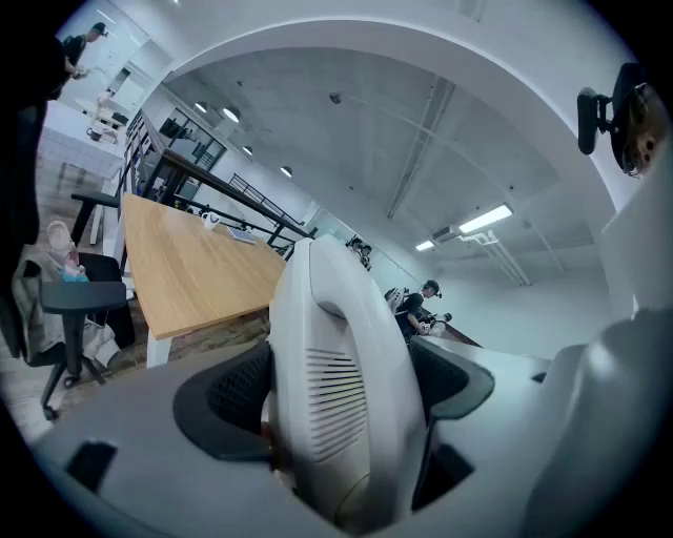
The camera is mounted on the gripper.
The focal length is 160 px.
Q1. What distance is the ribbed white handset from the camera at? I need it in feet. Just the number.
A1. 0.2

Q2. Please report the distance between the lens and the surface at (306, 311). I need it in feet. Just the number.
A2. 0.3

